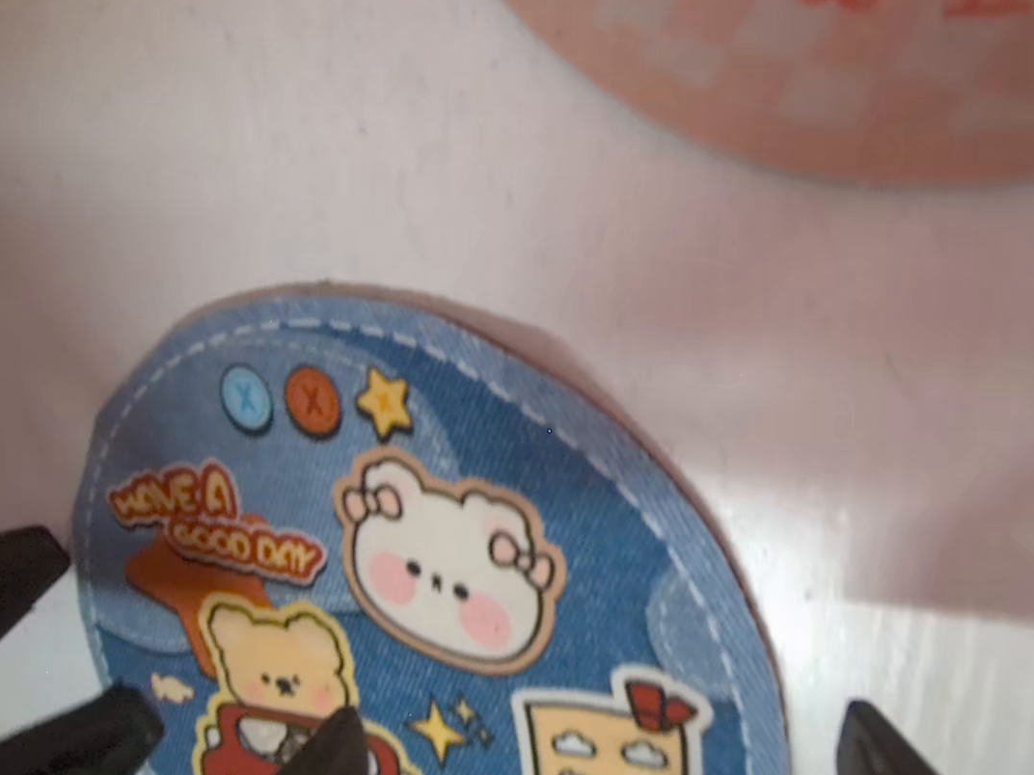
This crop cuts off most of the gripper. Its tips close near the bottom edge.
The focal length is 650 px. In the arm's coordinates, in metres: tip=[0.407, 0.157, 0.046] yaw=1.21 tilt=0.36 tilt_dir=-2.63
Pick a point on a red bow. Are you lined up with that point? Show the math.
Red bow: pixel (662, 712)
Where the gripper would land: (663, 619)
Error right in the image ≈ -0.001 m
Error up in the image ≈ -0.021 m
Image right, in the arm's axes = (cos(yaw), sin(yaw)) = (cos(1.21), sin(1.21)) = (0.353, 0.936)
Image up, in the arm's axes = (-sin(yaw), cos(yaw)) = (-0.936, 0.353)
Move = error right × image right + error up × image up = -0.001 × (0.353, 0.936) + (-0.021) × (-0.936, 0.353) = (0.019, -0.008) m
Target = tip + move = (0.407, 0.157) + (0.019, -0.008) = (0.426, 0.149) m
Length of the move = √(0.019² + (-0.008)²) = 0.021 m
Lined up (within 0.02 m)? 0.021 ≥ 0.02, so no
